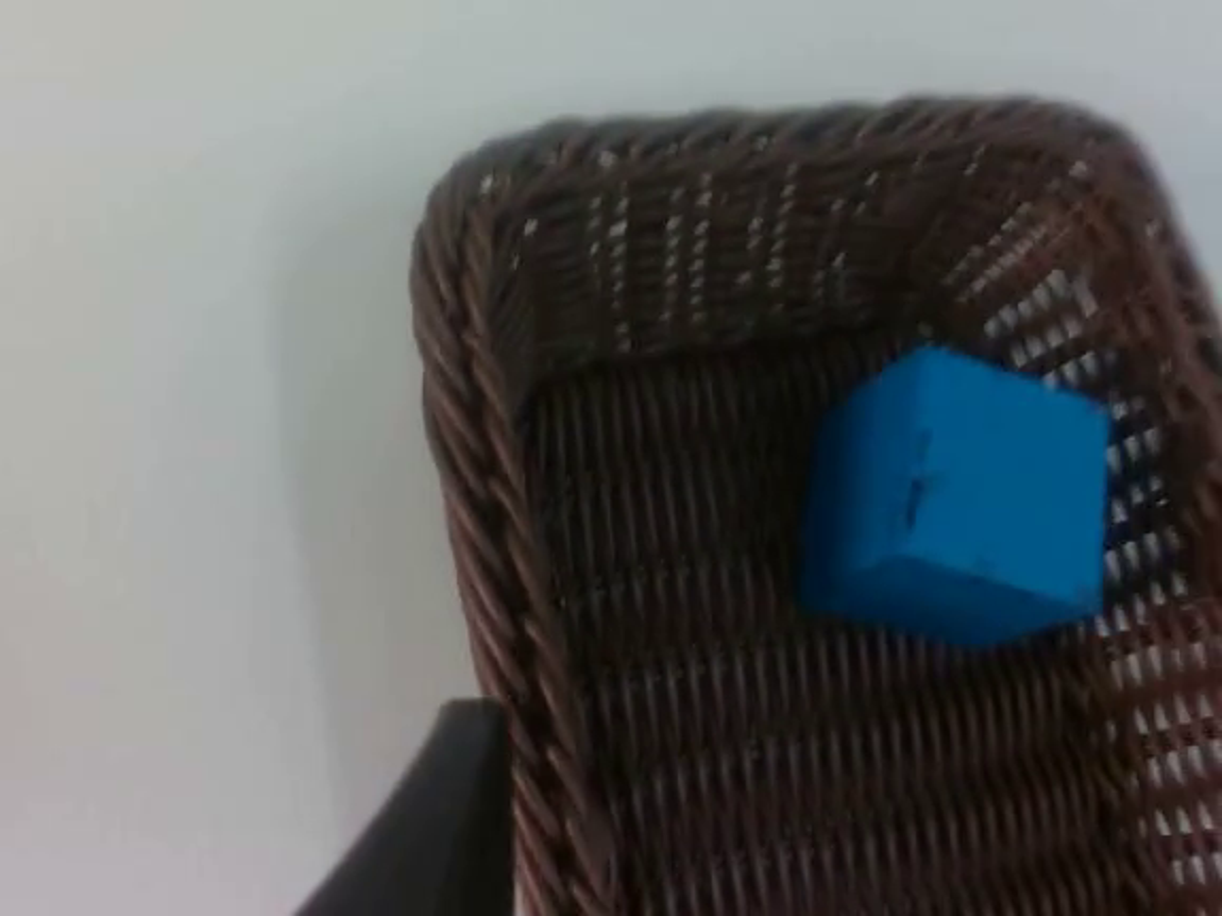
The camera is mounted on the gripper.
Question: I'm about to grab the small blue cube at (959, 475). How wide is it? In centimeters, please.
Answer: 6.7 cm

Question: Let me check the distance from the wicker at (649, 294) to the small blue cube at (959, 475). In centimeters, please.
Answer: 8.7 cm

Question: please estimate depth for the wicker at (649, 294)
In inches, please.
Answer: 12.7 in

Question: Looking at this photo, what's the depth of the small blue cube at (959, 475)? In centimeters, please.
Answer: 28.5 cm

